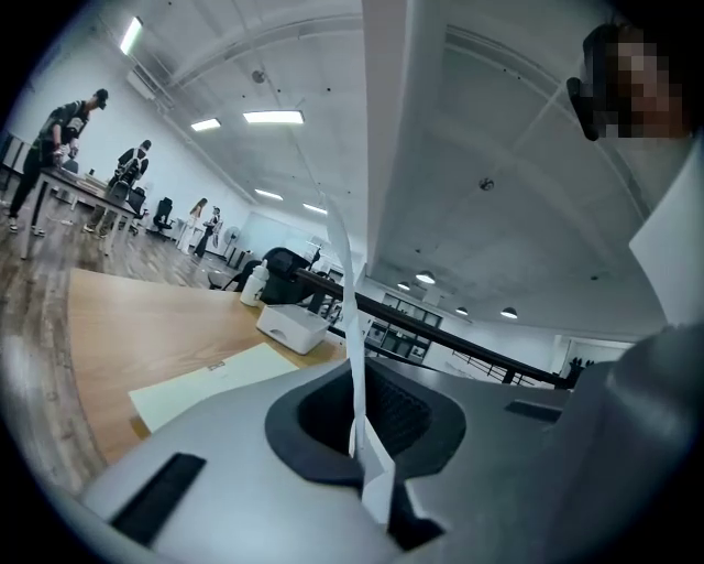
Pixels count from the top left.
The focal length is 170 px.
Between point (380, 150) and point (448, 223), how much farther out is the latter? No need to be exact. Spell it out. Two hundred thirteen centimetres.
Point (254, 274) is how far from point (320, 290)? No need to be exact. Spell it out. Thirty-eight centimetres.
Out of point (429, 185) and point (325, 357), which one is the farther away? Point (429, 185).
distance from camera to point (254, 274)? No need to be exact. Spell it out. Seventy centimetres.
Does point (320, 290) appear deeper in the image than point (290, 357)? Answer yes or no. Yes.
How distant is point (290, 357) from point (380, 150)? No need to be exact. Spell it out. One hundred sixty-two centimetres.
